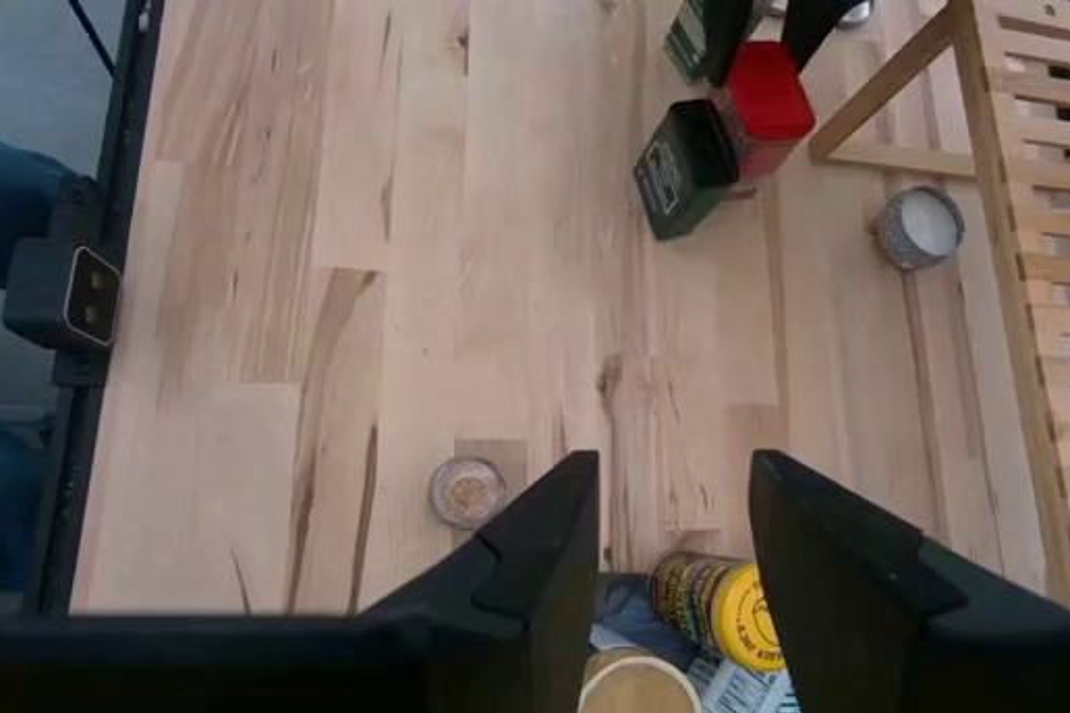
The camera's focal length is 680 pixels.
### An arrow in the image starts at the white-capped jar at (919, 224) and ends at the yellow-capped jar at (708, 608). Ignoring vertical movement, which way does it point, left or right?
left

### Split the photo with one vertical cut so the yellow-capped jar at (708, 608) and the white-capped jar at (919, 224) land in different parts: is the white-capped jar at (919, 224) in the left or right part?
right

